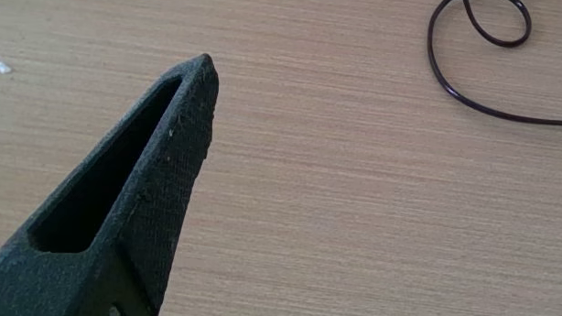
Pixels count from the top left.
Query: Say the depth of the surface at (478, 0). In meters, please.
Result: 0.403
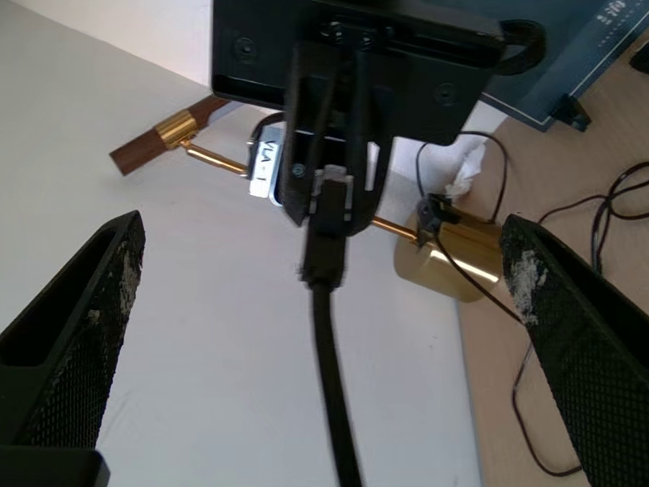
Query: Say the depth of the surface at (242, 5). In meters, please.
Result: 0.163
